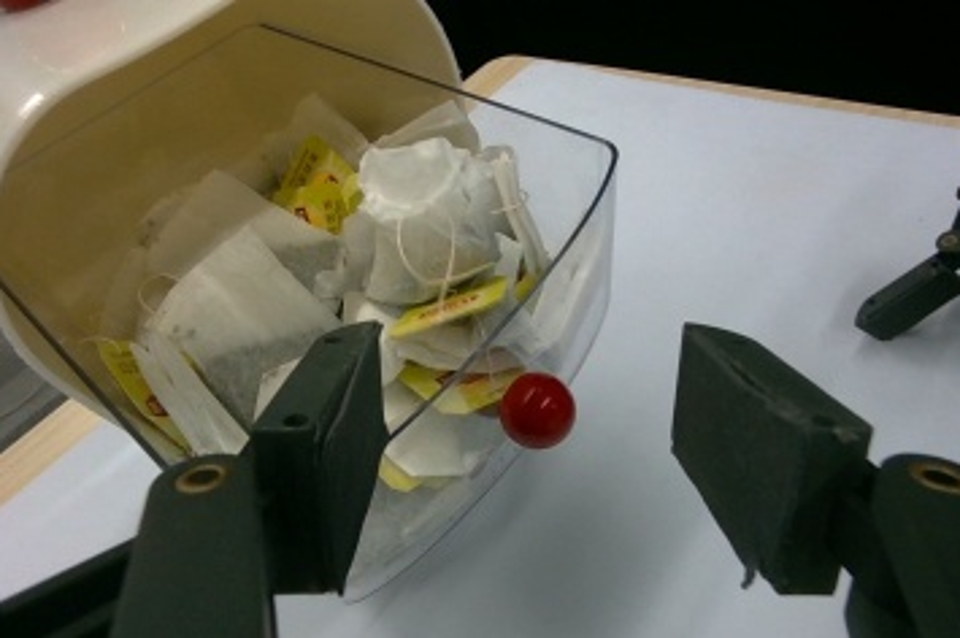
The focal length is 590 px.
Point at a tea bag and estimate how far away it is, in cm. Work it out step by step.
Position in the image: (242, 317)
Opposite edges: (200, 366), (290, 276)
Span in pixels = √((290 - 200)² + (366 - 276)²) = 127 px
Real span ≈ 3.5 cm
Depth = focal length × real span / span in pixels = 590 × 3.5 / 127 = 16.3 cm
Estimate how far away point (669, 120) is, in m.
0.417
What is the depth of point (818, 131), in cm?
37.3
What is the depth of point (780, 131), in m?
0.382
